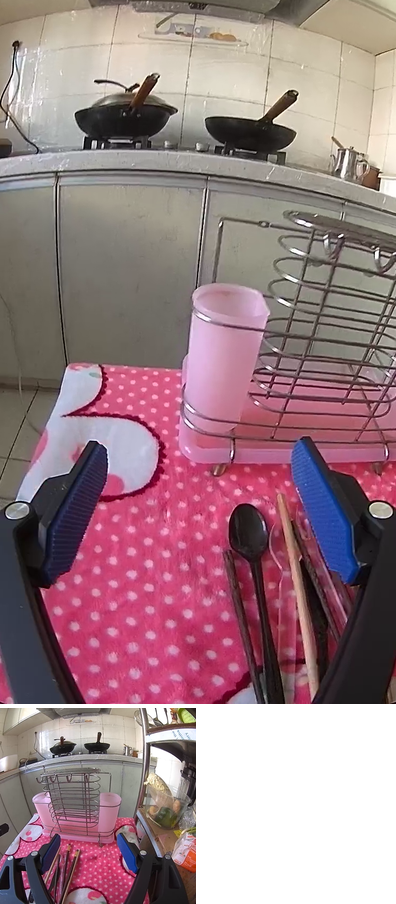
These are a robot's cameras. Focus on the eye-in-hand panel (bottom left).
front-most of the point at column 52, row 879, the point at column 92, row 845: the point at column 52, row 879
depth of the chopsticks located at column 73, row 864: 223 millimeters
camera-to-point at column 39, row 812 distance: 263 millimeters
